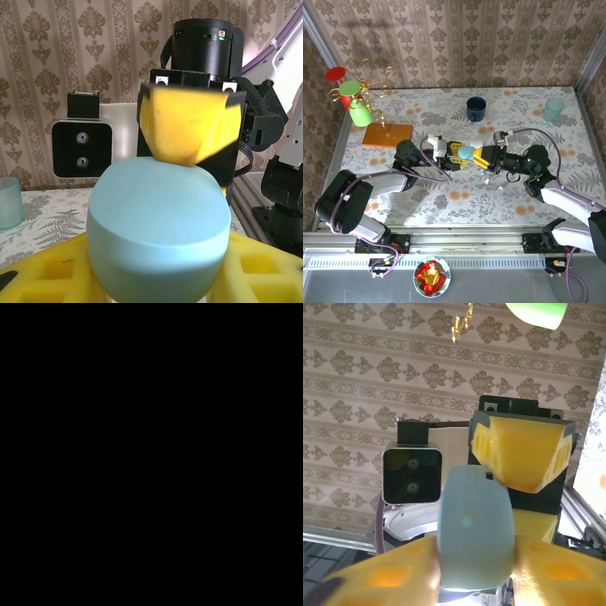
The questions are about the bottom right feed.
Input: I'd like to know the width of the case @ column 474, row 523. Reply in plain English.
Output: About 1.1 in.
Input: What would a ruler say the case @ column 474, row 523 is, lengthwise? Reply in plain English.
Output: Roughly 1.9 in at its longest.
